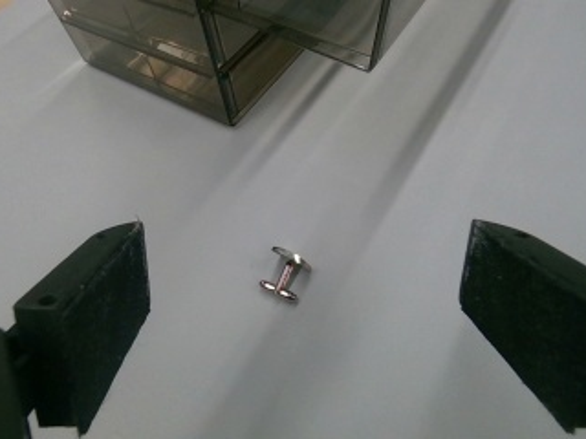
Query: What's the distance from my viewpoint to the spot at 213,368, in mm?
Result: 161mm.
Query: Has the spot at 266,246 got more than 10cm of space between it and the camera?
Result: Yes.
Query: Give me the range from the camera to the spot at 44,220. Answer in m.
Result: 0.203m.
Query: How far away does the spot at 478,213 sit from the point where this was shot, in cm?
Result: 19.3cm.
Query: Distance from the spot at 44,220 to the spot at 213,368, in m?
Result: 0.125m.
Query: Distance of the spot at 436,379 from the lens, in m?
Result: 0.156m.
